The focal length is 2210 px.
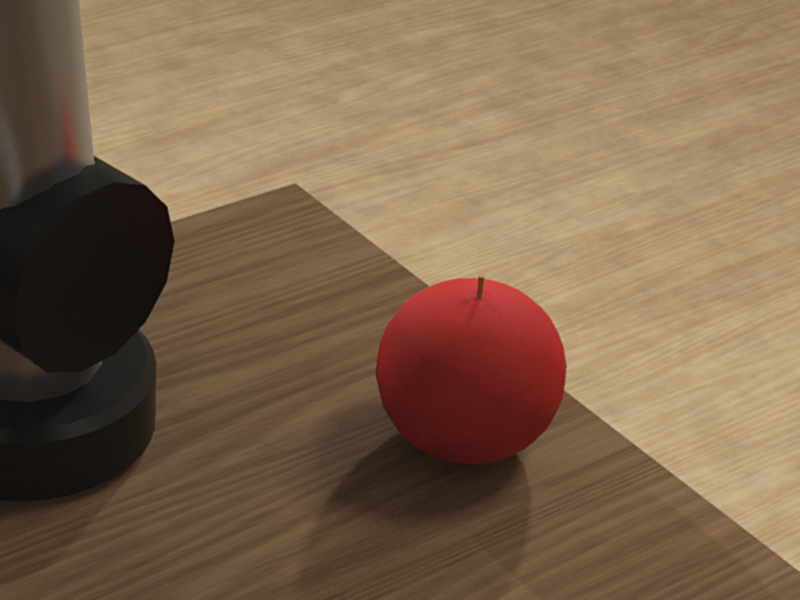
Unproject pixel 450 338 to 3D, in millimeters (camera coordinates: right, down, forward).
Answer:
(20, 15, 859)

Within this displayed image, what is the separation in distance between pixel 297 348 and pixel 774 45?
2.26 meters

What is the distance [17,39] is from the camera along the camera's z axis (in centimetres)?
76.4

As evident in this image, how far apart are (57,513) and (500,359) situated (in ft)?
0.59

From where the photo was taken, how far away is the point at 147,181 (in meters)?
2.67

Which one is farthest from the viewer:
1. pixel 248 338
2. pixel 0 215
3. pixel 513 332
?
pixel 248 338

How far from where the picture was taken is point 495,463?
90.1 centimetres

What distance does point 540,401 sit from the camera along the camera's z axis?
0.87 m

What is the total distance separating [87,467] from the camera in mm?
857

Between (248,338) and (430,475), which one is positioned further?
(248,338)

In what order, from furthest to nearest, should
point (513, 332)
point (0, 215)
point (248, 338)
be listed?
point (248, 338)
point (513, 332)
point (0, 215)

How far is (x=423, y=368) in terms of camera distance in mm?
861

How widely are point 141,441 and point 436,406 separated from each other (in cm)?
11.9

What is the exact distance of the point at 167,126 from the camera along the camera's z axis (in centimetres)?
279.1

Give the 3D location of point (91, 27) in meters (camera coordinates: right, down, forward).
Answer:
(-0.419, -0.370, 3.005)

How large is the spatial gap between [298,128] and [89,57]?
0.32 meters

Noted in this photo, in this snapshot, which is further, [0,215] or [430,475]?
[430,475]

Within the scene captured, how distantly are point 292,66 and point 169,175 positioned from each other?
1.104ft

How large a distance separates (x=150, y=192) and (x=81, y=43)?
0.216 ft

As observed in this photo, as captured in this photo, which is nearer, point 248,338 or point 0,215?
point 0,215

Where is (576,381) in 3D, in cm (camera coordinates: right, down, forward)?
(19.1, 8.8, 238.7)

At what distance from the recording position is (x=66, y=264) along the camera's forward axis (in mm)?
809

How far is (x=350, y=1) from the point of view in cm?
313.1
